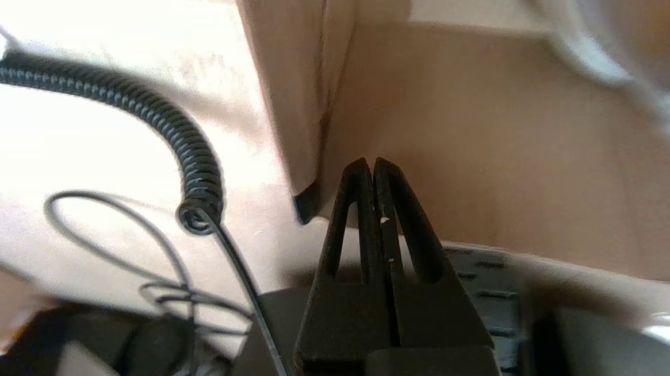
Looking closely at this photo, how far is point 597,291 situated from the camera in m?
0.365

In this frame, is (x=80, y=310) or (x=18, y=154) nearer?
(x=18, y=154)

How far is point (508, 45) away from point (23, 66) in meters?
0.285

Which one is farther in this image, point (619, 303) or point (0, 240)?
point (0, 240)

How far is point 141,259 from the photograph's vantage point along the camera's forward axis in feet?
1.959

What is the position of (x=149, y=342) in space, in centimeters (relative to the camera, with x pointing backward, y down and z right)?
(-88.2, 36.7, -43.7)

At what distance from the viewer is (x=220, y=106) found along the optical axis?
26.3cm

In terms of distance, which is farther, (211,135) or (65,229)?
(65,229)

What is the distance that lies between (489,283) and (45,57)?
0.343 meters

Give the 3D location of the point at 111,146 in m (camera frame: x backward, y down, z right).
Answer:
(-0.334, -0.037, -0.201)

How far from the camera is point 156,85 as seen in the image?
0.255 m

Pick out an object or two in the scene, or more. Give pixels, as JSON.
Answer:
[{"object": "cardboard wall", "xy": [488, 146]}]

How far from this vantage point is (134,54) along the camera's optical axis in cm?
23.6

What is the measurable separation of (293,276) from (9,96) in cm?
33.4

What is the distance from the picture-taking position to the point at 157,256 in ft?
1.859

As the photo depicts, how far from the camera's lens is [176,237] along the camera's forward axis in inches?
18.95

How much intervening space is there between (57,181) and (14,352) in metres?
0.734

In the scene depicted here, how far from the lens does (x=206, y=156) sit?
203 millimetres
